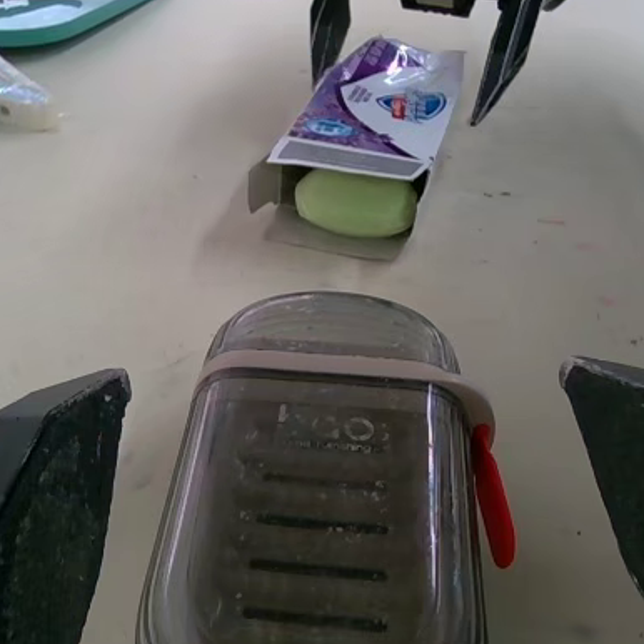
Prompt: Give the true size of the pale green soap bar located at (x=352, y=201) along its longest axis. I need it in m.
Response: around 0.046 metres

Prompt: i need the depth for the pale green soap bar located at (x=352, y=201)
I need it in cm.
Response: It's 24.9 centimetres away.

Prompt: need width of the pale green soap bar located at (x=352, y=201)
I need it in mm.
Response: Approximately 24 millimetres.

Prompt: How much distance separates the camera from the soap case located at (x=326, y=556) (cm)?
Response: Roughly 11.4 centimetres from the viewpoint.

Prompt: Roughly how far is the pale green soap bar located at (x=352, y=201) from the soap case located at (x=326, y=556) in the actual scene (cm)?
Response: ~16.1 centimetres

